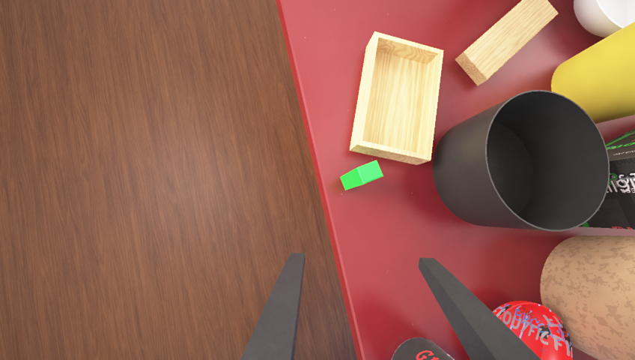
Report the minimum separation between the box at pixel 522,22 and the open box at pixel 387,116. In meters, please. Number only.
0.030
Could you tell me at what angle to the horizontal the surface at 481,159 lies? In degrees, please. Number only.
89
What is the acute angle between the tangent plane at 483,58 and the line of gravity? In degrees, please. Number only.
90
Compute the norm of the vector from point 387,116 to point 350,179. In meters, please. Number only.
0.083
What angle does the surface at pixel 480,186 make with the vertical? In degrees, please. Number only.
0
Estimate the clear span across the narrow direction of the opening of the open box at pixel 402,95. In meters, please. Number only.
0.061
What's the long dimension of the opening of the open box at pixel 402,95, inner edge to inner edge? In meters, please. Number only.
0.101
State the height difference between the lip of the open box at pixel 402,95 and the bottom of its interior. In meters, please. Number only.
0.020
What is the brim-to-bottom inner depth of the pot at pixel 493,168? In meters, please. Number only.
0.064
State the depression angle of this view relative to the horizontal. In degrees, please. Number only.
79
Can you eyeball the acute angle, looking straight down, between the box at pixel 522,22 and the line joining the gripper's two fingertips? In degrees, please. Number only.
44
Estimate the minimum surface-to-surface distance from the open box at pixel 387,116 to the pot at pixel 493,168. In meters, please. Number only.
0.016
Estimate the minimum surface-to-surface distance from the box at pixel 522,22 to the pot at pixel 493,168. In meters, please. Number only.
0.037
